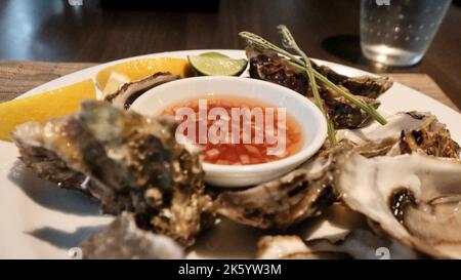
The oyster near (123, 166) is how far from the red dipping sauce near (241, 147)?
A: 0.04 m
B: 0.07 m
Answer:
B
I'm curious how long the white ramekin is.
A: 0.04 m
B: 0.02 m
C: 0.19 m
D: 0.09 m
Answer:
D
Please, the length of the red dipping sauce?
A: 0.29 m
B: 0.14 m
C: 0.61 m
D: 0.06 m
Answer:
D
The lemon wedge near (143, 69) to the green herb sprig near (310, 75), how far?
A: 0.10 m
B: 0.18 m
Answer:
A
